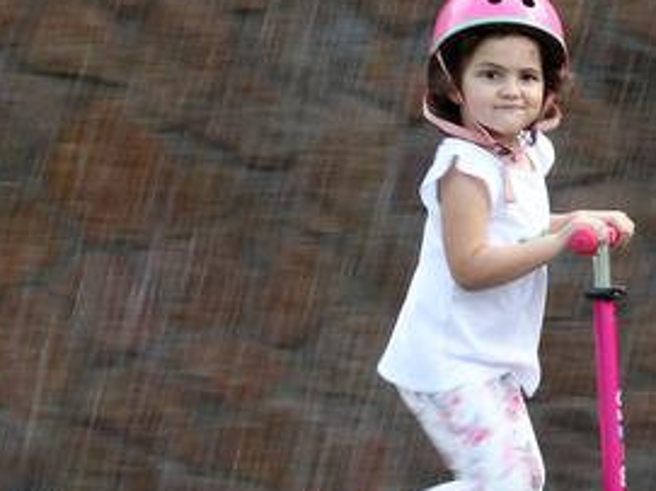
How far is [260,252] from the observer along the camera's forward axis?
54.8 feet

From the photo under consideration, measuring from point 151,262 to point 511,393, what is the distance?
533 centimetres

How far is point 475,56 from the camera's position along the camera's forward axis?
11451mm

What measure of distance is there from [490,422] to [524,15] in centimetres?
80

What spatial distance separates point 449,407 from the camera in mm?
11363

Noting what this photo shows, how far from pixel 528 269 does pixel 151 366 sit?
226 inches

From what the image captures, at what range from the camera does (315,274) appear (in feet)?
54.7

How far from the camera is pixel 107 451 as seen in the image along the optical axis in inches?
657

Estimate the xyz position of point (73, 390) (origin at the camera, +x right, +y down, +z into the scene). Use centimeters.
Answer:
(-73, 42, 1675)

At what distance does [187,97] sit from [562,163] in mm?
1123

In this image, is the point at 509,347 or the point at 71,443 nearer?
the point at 509,347

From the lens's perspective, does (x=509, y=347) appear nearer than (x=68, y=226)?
Yes

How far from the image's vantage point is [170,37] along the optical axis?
55.7 ft

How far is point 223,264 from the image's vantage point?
54.8 feet

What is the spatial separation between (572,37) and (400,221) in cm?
74

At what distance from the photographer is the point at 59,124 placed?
16.9 meters

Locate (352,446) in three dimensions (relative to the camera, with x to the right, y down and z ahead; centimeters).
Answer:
(7, 57, 1656)

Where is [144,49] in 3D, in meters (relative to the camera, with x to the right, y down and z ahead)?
(-0.54, -0.57, 16.96)

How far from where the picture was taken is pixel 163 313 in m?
16.7

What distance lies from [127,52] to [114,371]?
37.6 inches

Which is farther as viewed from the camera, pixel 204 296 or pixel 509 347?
pixel 204 296
